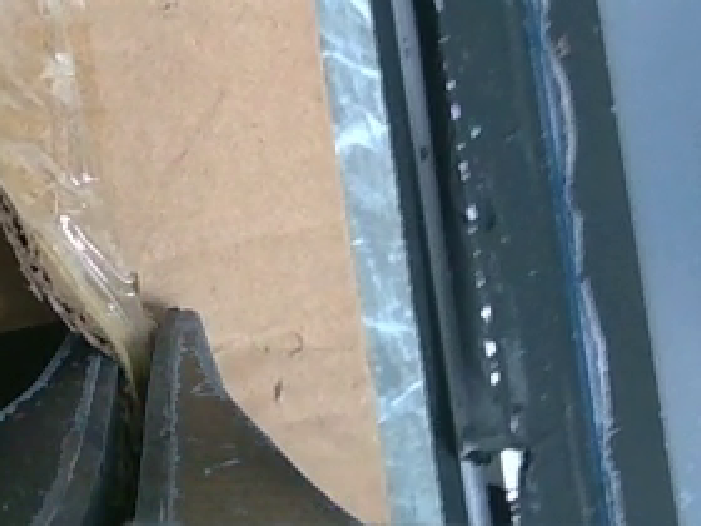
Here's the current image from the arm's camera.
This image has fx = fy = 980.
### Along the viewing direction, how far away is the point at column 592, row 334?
43.3 cm

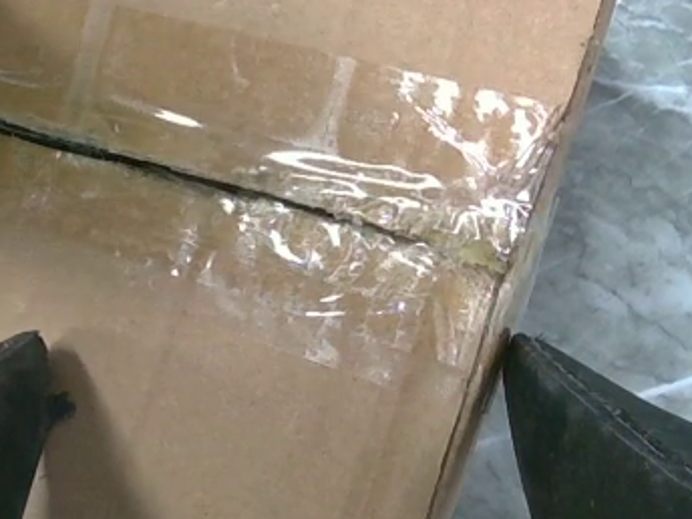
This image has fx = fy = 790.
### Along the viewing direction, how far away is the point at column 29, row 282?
15.0 cm

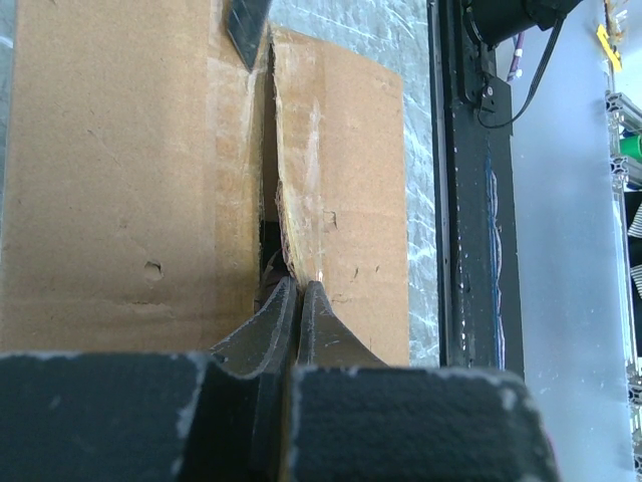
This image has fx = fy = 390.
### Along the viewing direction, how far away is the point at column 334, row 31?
32.1 cm

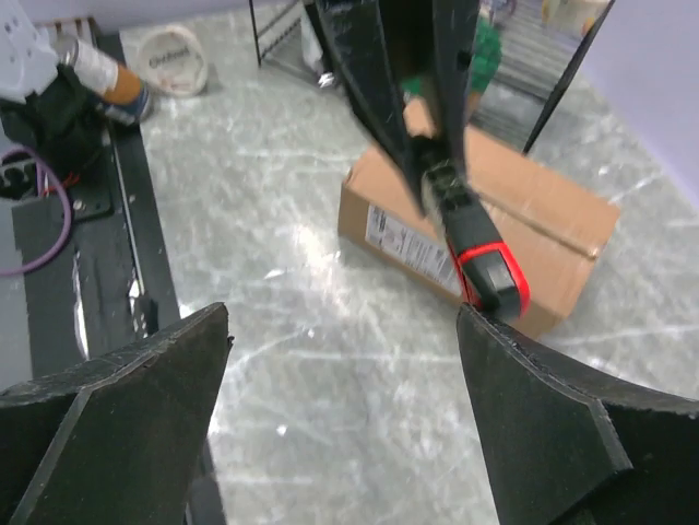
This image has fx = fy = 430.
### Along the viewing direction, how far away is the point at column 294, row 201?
56.6 cm

